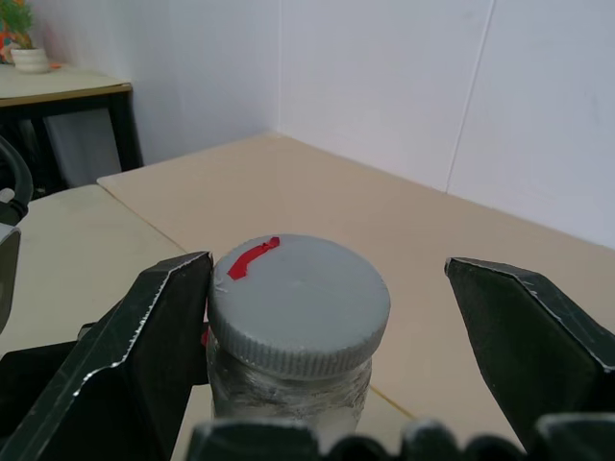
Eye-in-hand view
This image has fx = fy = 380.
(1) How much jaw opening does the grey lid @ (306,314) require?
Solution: around 3.9 centimeters
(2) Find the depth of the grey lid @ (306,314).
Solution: around 7.6 centimeters
